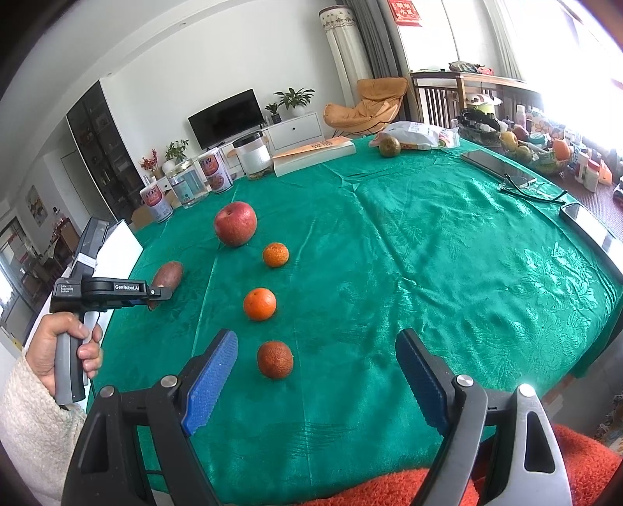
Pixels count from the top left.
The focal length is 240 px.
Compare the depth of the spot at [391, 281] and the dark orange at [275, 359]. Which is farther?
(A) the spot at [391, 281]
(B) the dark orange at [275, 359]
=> A
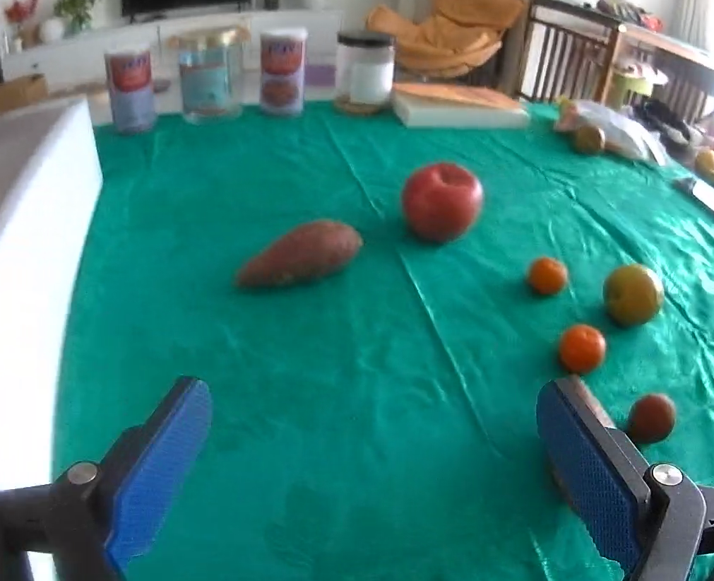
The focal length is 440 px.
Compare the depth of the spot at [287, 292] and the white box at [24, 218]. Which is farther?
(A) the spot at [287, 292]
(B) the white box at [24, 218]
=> A
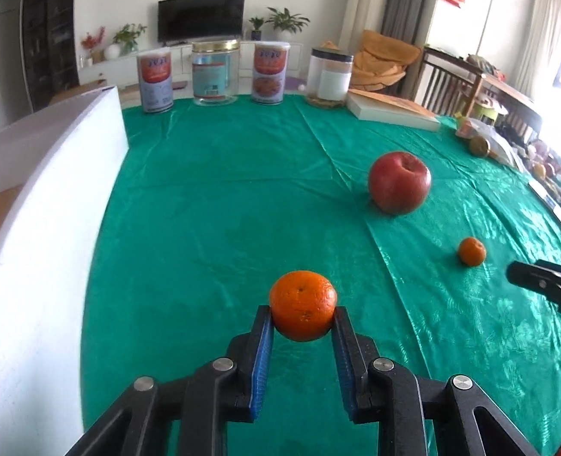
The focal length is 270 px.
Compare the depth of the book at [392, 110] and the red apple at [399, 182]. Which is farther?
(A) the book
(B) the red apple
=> A
